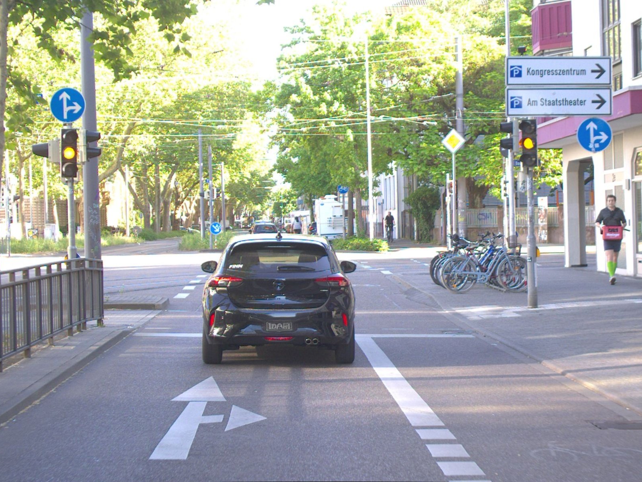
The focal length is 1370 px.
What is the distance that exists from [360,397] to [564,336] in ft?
22.1

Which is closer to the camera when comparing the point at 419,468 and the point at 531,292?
the point at 419,468

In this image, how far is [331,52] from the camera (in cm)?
6892

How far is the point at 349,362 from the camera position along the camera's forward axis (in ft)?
48.8

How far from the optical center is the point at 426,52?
6603 centimetres

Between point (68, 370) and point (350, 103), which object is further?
point (350, 103)

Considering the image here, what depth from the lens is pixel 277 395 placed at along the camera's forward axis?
504 inches

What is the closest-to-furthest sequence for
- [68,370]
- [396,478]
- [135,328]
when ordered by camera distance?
[396,478] < [68,370] < [135,328]

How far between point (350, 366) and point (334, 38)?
181 feet

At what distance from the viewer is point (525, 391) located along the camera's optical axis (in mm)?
13174

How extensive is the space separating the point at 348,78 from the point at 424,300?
40137mm

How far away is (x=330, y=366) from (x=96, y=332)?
4382mm

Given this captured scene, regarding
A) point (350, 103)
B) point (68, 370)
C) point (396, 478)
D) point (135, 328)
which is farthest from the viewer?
point (350, 103)

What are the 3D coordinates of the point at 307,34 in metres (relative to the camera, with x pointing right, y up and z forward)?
(-0.66, 10.27, 68.80)

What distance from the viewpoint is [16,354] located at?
13.6m

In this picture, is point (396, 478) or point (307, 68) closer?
point (396, 478)

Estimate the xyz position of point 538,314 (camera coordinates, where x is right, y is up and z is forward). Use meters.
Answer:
(3.65, -1.22, 23.04)

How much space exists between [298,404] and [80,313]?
20.3 ft

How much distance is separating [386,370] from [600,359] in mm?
2547

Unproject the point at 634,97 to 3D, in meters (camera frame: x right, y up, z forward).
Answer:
(6.14, 2.80, 26.88)

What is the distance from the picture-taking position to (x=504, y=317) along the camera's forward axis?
22.3 m

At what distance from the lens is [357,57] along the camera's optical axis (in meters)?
67.7

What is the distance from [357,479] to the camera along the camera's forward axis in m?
8.51
